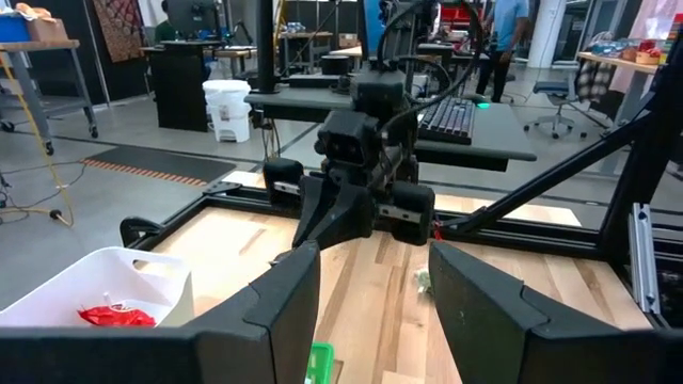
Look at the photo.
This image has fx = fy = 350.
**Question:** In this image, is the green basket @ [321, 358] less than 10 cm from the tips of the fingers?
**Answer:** No.

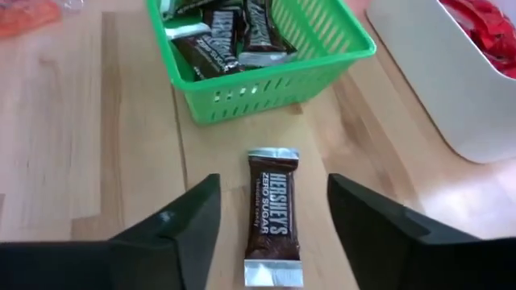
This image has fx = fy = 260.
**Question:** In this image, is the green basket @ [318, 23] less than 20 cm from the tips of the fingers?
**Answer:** Yes.

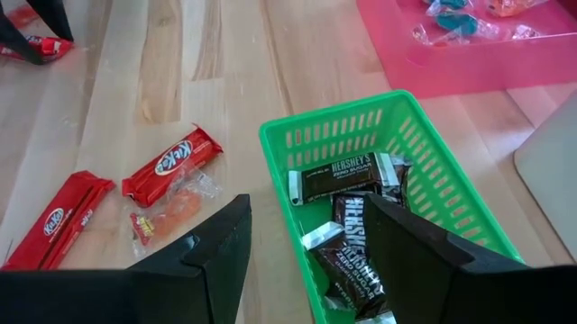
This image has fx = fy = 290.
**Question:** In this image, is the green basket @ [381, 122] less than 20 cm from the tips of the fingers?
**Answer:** Yes.

